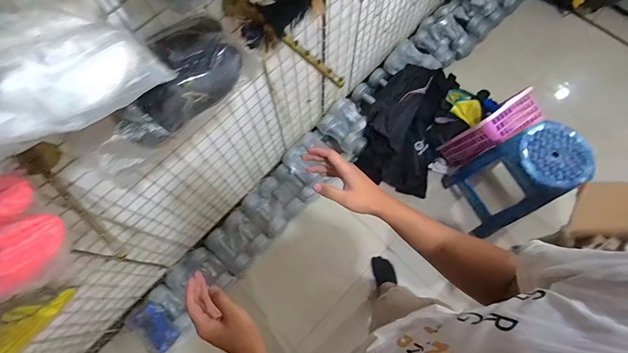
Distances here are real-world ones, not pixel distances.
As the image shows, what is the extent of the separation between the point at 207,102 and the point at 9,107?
0.270 meters

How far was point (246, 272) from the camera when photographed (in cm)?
145.3

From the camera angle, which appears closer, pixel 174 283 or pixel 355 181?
pixel 355 181

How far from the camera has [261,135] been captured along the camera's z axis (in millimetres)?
1243

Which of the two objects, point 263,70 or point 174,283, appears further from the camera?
point 174,283

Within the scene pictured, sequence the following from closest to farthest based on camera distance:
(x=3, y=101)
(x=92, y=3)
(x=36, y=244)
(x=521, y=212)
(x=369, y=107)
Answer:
(x=3, y=101)
(x=92, y=3)
(x=36, y=244)
(x=521, y=212)
(x=369, y=107)

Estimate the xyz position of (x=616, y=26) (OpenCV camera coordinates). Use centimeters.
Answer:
(170.4, -84.5, 184.8)

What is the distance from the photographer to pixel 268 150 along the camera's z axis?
138.5cm

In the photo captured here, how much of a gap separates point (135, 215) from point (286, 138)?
0.674 meters

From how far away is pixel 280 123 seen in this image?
51.31 inches

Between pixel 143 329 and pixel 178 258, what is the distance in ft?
0.971

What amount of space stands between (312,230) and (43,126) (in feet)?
4.082

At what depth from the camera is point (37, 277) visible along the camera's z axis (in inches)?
18.81

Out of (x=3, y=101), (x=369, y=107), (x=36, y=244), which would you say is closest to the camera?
(x=3, y=101)

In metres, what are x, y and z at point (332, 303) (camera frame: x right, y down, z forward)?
(0.085, 0.569, 1.467)

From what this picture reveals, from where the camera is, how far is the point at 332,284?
1.494m

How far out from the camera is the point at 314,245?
5.002 feet

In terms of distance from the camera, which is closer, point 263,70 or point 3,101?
point 3,101

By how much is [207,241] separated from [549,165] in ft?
4.462

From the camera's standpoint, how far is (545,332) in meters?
0.258

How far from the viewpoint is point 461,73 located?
2.619 m

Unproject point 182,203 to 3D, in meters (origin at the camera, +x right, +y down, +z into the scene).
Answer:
(-0.450, 0.093, 1.122)

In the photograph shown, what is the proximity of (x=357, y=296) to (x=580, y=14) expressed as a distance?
204.7cm
